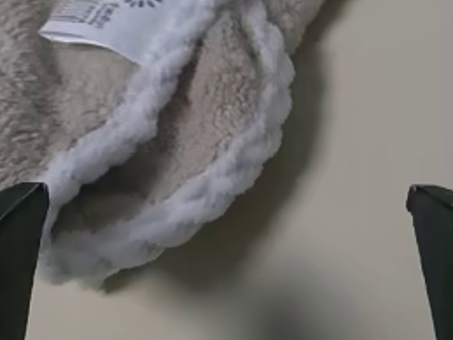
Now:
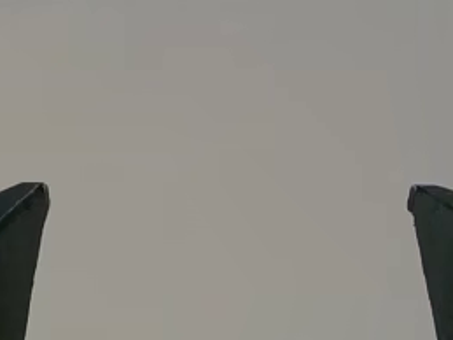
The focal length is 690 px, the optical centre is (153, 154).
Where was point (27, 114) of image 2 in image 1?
out of view
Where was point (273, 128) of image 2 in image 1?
out of view
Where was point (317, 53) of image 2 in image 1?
out of view
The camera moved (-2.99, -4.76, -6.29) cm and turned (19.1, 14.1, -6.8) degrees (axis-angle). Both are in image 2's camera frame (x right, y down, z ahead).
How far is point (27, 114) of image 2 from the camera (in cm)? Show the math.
Same point in image 1: out of view, so can't triangulate
Depth by eye ≈ 44.7 cm
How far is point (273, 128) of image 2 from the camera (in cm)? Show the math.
Same point in image 1: out of view, so can't triangulate
Depth by eye ≈ 34.7 cm
